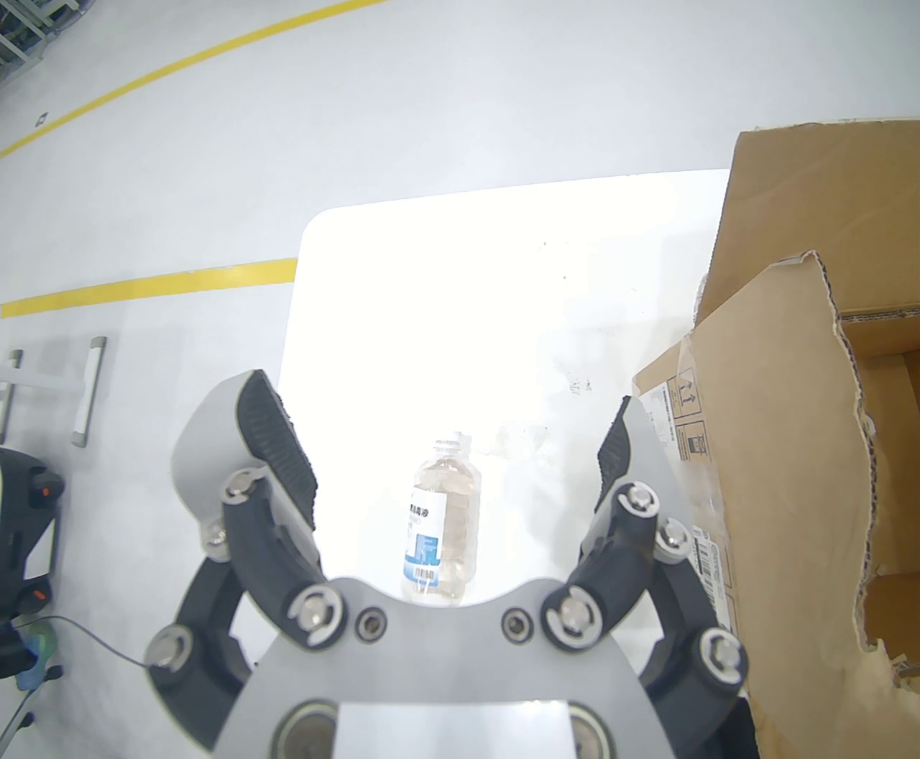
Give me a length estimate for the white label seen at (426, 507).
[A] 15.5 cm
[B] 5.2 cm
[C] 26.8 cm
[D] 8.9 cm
D
